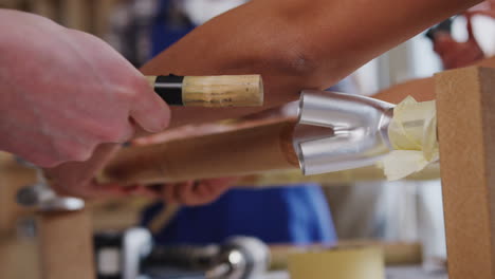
nearer the camera, the bamboo tube at pixel <205, 155> or the yellow tape on joint at pixel <411, 138>	The yellow tape on joint.
the spot at <180, 150> observed depth	0.815 m.
the spot at <390, 164> depth estimate	0.587 m.
